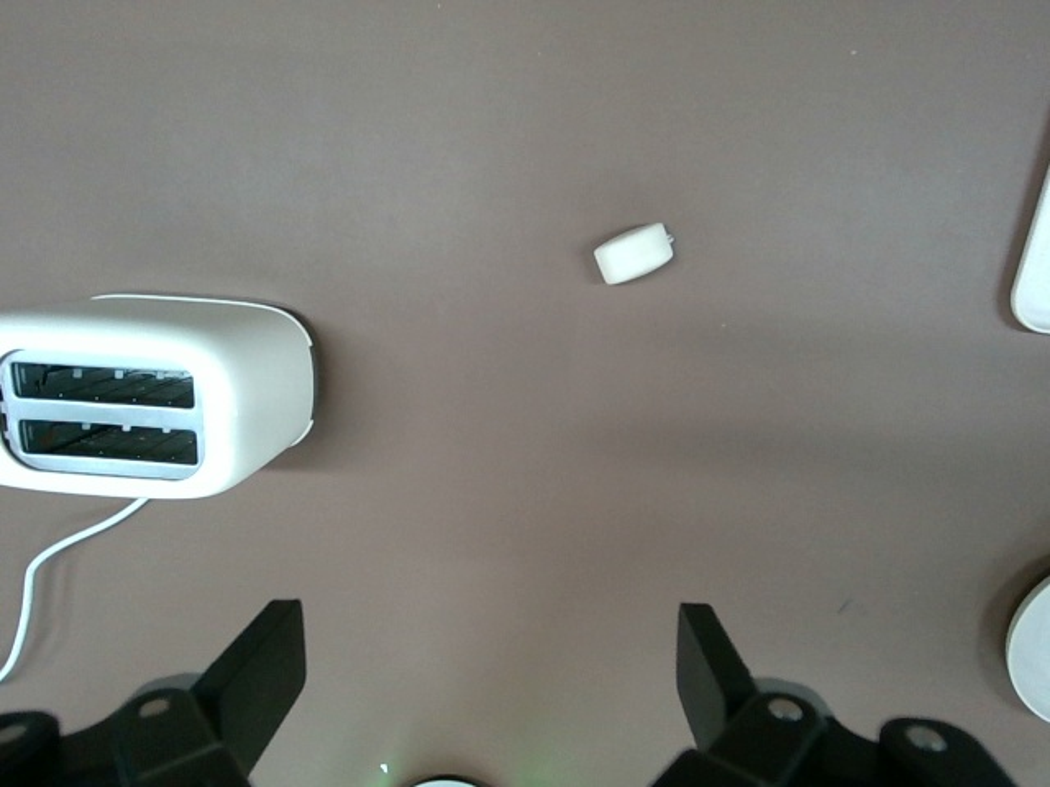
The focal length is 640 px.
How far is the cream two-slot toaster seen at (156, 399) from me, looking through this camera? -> Close to 46.9 cm.
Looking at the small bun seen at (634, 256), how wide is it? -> Around 3.8 cm across.
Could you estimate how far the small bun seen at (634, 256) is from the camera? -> Its depth is about 53.4 cm.
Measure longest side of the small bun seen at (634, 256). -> About 6.7 cm, I think.
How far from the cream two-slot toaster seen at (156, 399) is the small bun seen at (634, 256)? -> ~38.9 cm
